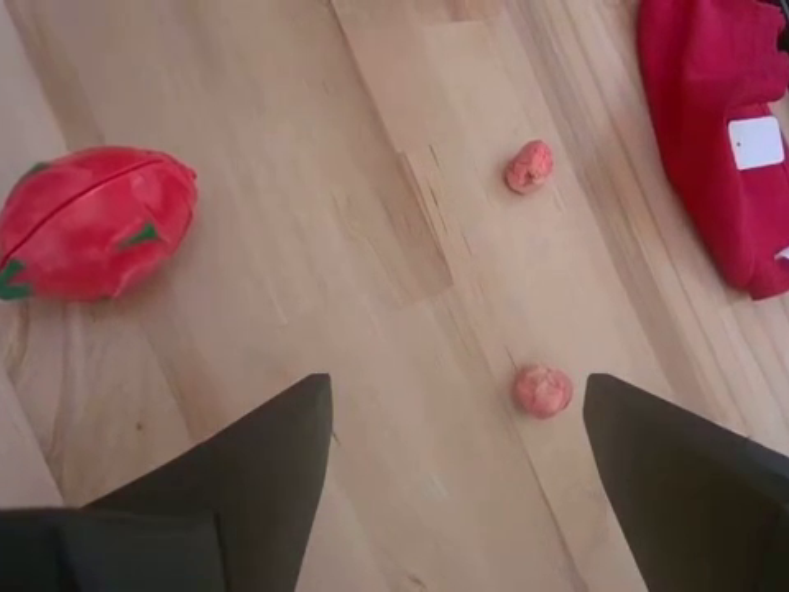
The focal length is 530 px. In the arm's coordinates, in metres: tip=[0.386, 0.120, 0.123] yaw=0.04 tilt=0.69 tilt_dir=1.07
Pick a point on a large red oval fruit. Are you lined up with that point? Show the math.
Large red oval fruit: at (89, 199)
Spot straight below the gripper: (316, 405)
Offset right in the picture ≈ -0.086 m
Offset up in the picture ≈ 0.061 m
Picture right, in the arm's axes = (cos(yaw), sin(yaw)) = (cos(0.04), sin(0.04)) = (0.999, 0.040)
Picture up, in the arm's axes = (-sin(yaw), cos(yaw)) = (-0.040, 0.999)
Move = offset right * picture right + offset up * picture up = -0.086 * (0.999, 0.040) + 0.061 * (-0.040, 0.999) = (-0.088, 0.057) m
Target = tip + move = (0.386, 0.120) + (-0.088, 0.057) = (0.298, 0.177) m
Length of the move = sqrt((-0.088)^2 + 0.057^2) = 0.105 m
Lined up (within 0.02 m)? 0.105 >= 0.02, so no
